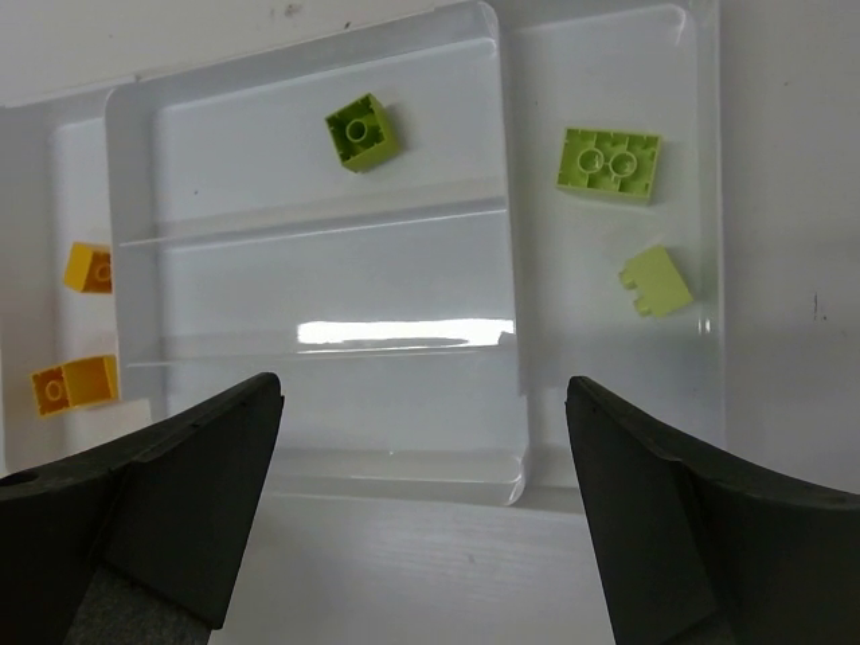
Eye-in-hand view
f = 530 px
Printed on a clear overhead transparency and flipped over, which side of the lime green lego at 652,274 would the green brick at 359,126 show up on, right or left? Right.
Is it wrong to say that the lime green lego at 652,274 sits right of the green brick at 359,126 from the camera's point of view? No.
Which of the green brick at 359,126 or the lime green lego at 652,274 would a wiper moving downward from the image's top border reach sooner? The green brick.
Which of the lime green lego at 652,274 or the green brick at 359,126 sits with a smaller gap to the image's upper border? The green brick.
